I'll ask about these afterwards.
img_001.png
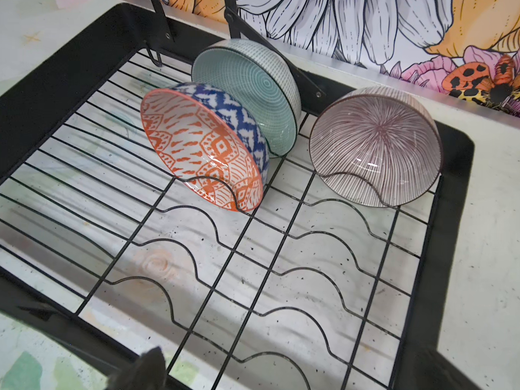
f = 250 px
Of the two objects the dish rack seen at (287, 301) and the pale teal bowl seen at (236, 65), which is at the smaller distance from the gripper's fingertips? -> the dish rack
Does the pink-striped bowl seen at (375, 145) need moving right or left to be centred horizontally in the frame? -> left
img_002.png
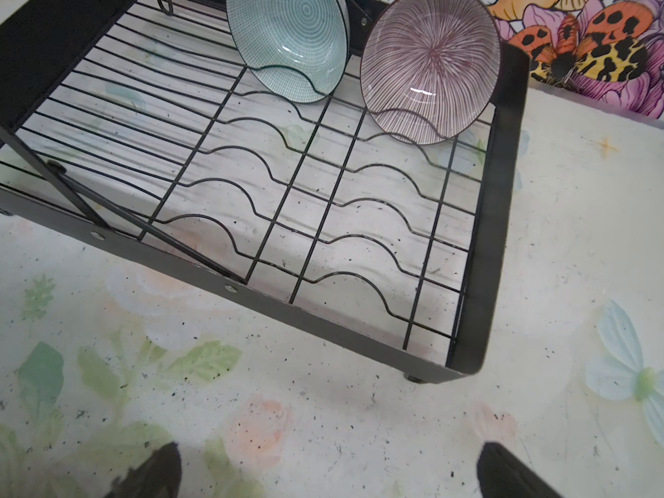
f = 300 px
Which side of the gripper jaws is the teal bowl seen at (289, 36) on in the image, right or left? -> left
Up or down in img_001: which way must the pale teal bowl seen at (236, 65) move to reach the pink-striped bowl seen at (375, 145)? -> down
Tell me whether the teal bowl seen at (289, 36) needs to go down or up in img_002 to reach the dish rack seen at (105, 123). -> down
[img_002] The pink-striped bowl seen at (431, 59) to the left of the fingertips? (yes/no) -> no
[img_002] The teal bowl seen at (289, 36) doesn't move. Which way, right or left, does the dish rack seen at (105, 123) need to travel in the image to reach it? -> right
